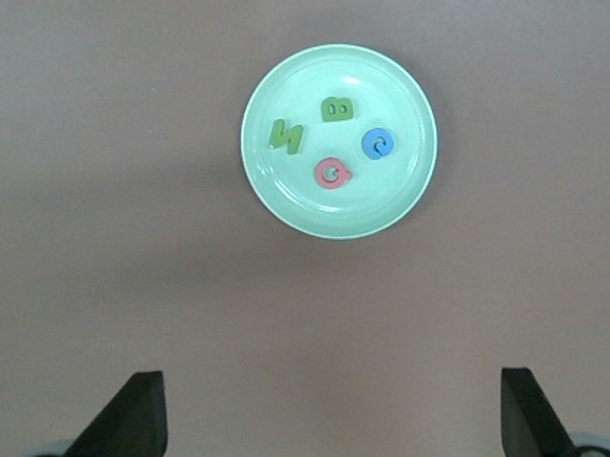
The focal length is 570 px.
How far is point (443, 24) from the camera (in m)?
0.575
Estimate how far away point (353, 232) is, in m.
0.592
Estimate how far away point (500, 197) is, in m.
0.608
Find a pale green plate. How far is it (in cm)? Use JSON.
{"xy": [340, 71], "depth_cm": 58.1}
